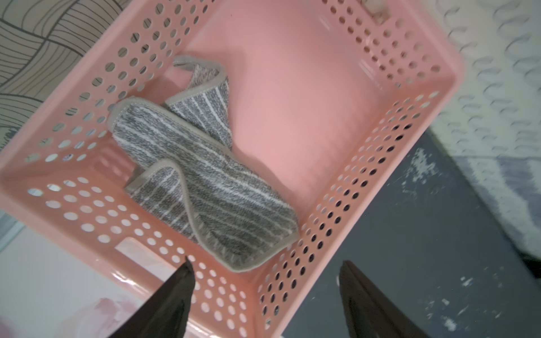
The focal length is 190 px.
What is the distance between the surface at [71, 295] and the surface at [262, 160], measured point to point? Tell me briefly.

About 26.1 centimetres, straight-line.

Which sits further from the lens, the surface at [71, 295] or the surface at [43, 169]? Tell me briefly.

The surface at [71, 295], I'd say.

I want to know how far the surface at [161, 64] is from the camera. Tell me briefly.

Roughly 20.0 centimetres from the viewpoint.

